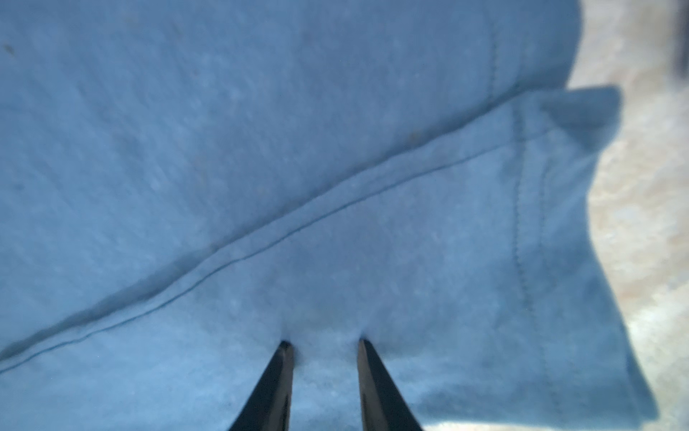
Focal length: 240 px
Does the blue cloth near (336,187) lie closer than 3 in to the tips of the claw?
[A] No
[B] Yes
B
